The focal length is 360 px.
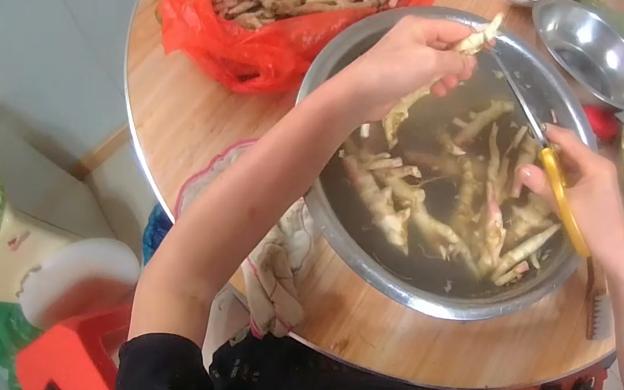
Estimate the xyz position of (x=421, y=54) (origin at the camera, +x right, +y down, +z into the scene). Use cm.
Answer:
(8.2, -10.8, 25.0)

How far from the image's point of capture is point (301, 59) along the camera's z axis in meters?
0.40

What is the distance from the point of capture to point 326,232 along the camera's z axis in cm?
31.4

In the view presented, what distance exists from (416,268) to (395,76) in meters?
0.19

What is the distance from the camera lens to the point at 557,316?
0.39m

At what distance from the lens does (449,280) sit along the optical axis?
0.33 metres

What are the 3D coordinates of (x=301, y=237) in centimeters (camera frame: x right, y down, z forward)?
(-1.3, 4.8, 40.5)

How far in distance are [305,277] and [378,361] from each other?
12.9 centimetres

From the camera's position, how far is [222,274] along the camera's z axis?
0.964 feet

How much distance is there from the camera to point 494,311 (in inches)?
11.48

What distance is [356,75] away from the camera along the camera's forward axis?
0.26 m

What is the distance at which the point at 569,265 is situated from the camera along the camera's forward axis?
1.002 feet

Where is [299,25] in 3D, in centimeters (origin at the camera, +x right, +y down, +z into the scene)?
(-2.1, -20.0, 39.2)

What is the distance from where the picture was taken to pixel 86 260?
0.66 metres
